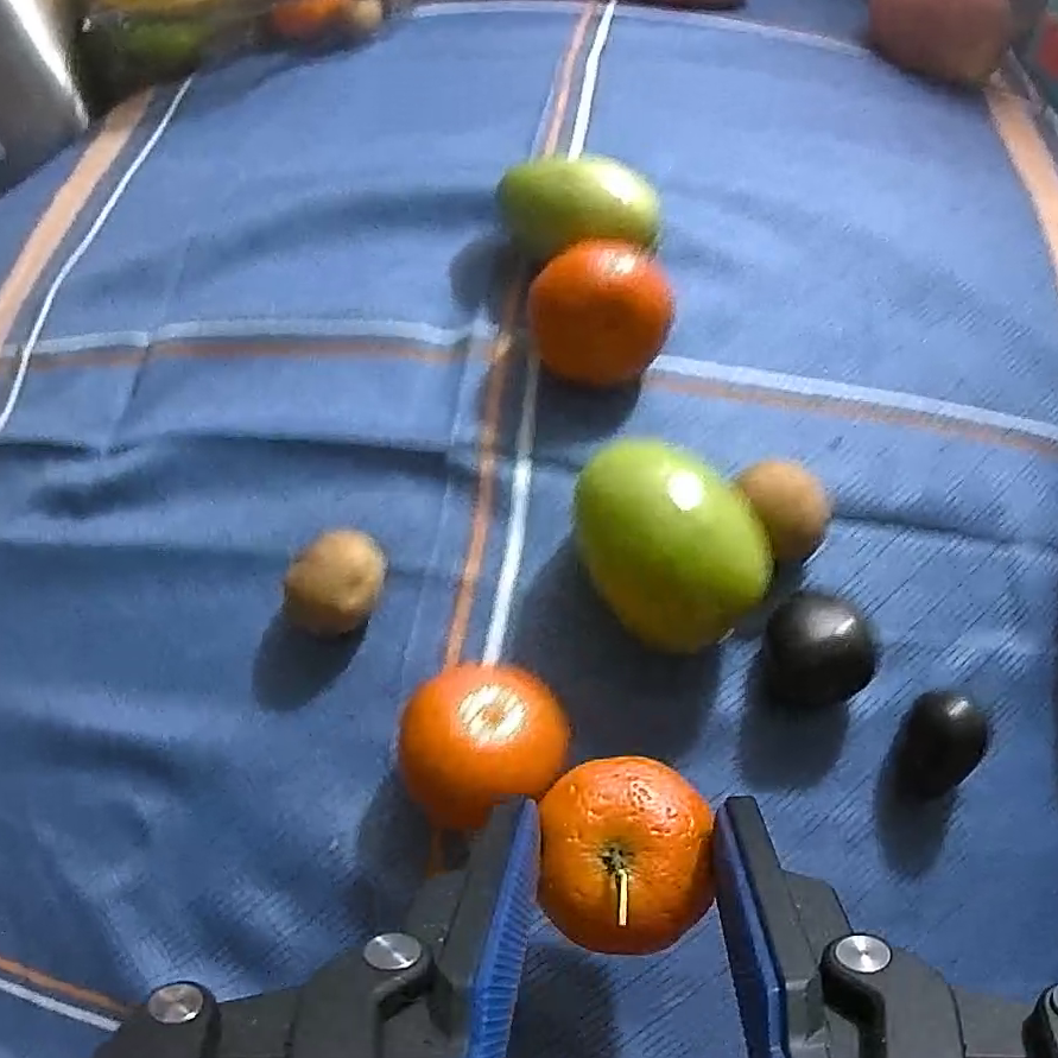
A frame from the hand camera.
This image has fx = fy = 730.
Is the kiwi at pixel [784, 508] closer to the image's left edge than to its right edge? Format: JSON -> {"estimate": "no"}
Which side of the small green mango at pixel [578, 202], right or left in the image, would need padding to protect it from a sideways knock against the kiwi at pixel [784, 508]? Format: JSON -> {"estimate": "right"}
